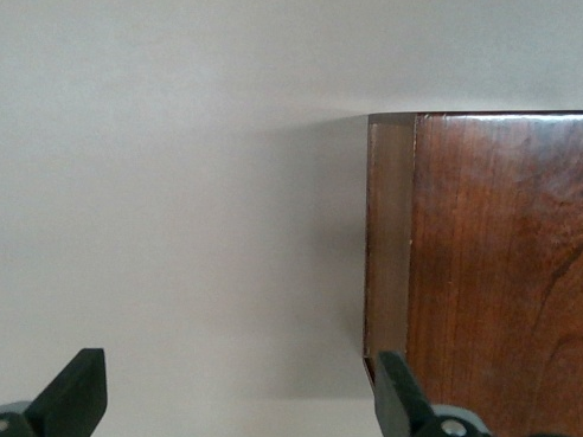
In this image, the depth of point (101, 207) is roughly twenty-four inches.
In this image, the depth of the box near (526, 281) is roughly seventeen inches.
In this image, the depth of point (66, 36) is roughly twenty-two inches.
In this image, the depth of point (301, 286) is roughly twenty-six inches.
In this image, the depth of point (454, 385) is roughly eighteen inches.
